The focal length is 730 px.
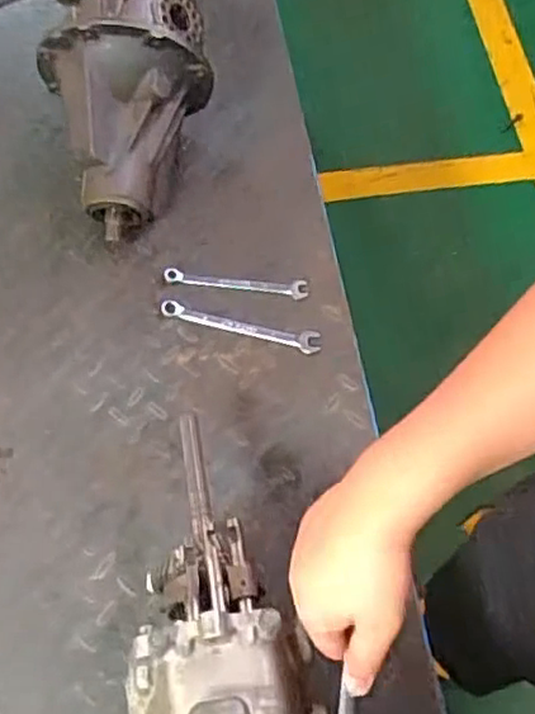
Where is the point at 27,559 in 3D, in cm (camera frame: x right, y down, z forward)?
(-22.1, 18.5, 68.4)

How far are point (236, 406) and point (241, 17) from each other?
577 millimetres

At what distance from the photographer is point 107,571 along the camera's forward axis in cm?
67.2

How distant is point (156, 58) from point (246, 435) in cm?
39.7

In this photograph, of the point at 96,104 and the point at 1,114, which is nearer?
the point at 96,104

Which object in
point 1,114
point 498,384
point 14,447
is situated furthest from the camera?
point 1,114

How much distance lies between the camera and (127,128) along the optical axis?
751 mm

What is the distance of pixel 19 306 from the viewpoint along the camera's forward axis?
2.541 ft

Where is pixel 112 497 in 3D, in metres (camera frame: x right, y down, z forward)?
(-0.149, 0.133, 0.707)

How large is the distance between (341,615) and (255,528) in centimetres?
23.2

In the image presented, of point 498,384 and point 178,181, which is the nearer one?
point 498,384

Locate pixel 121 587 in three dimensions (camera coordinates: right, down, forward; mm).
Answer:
(-130, 203, 664)

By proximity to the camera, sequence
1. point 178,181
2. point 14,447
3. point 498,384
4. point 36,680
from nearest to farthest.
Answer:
point 498,384 < point 36,680 < point 14,447 < point 178,181

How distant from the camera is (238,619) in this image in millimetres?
488

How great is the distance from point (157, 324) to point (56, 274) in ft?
0.42

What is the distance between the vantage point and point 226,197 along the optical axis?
844mm

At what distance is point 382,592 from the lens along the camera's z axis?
1.489 ft

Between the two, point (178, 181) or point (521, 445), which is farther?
point (178, 181)

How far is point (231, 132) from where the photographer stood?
2.748 ft

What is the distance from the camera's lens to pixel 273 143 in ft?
2.86

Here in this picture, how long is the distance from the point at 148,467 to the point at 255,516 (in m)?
0.11

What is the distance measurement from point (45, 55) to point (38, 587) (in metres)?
0.53

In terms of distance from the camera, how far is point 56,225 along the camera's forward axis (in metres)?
0.81
